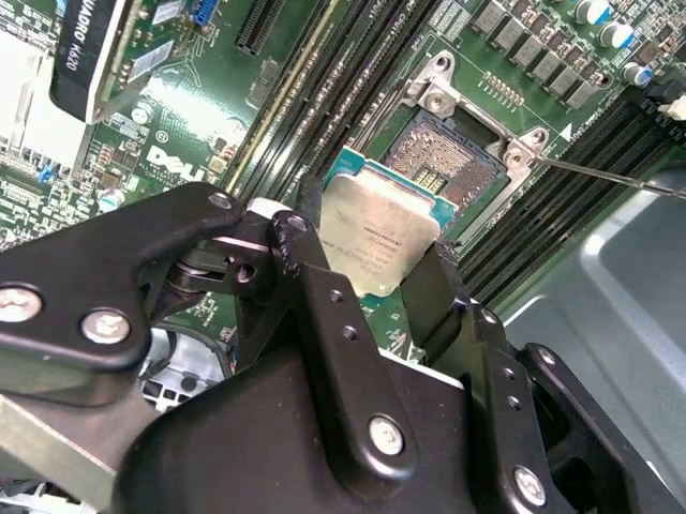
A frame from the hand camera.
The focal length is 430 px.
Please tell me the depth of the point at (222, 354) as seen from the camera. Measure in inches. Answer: 9.2 in
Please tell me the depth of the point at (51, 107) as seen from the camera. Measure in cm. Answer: 16.4 cm
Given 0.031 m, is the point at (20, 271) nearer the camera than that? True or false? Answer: false
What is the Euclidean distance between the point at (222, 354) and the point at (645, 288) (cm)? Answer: 21.0 cm
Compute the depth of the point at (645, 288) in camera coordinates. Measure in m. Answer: 0.187 m
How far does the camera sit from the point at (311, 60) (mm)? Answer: 164 mm
